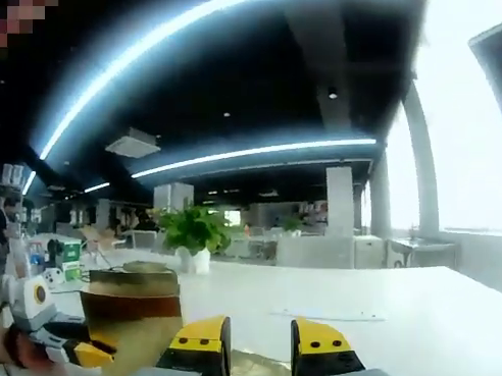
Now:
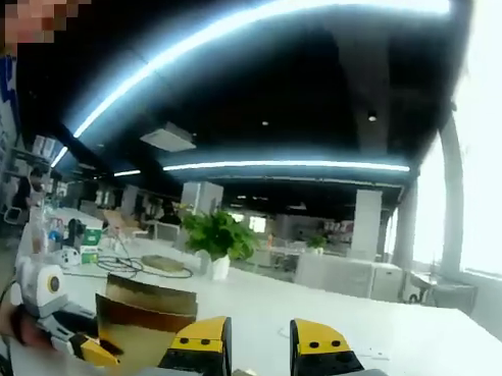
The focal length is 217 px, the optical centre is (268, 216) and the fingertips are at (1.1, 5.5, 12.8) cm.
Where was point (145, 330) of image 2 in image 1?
[136, 321]
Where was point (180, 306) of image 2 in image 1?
[165, 288]
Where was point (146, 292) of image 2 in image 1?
[130, 282]
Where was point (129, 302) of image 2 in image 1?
[113, 293]
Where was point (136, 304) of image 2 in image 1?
[121, 294]
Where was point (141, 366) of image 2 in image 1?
[138, 365]
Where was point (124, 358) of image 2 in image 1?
[119, 355]
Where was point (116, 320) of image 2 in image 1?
[104, 315]
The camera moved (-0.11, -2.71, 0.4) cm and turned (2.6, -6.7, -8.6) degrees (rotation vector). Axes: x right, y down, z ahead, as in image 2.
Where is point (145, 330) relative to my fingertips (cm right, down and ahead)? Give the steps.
Same point in image 1: (136, 321)
Lens distortion: too large to triangulate
Depth ≈ 18.4 cm
Right of the camera ≈ -13.5 cm
Down from the camera ≈ 12.5 cm
Offset = (right, down, depth) − fingertips = (-13.5, 12.5, 18.4) − (1.1, 5.5, 12.8) = (-14.6, 7.0, 5.6) cm
Would closing now pinch that exact spot? no
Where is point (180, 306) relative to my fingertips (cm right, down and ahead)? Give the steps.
Same point in image 1: (165, 288)
Lens distortion: too large to triangulate
Depth ≈ 21.0 cm
Right of the camera ≈ -9.8 cm
Down from the camera ≈ 9.9 cm
Offset = (right, down, depth) − fingertips = (-9.8, 9.9, 21.0) − (1.1, 5.5, 12.8) = (-10.9, 4.4, 8.2) cm
Would closing now pinch that exact spot? no
